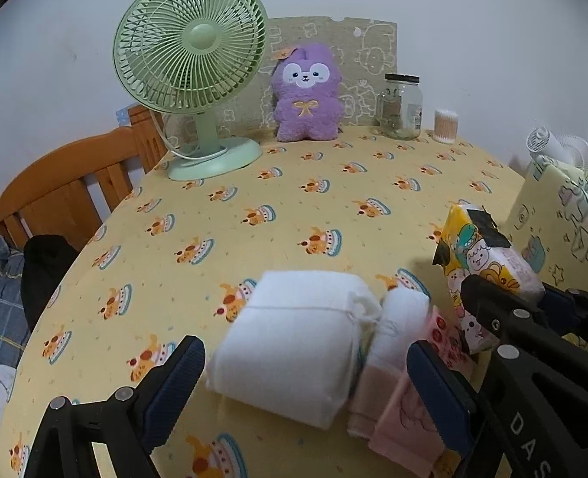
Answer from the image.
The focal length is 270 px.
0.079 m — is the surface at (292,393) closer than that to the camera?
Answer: nope
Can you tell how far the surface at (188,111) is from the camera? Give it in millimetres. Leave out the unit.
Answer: 320
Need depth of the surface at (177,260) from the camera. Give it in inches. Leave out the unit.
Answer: 9.1
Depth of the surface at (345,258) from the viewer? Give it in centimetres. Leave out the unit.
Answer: 21.4
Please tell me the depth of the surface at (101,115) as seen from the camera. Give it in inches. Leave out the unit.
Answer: 19.8
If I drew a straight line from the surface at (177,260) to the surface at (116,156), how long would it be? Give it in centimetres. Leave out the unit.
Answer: 53.2
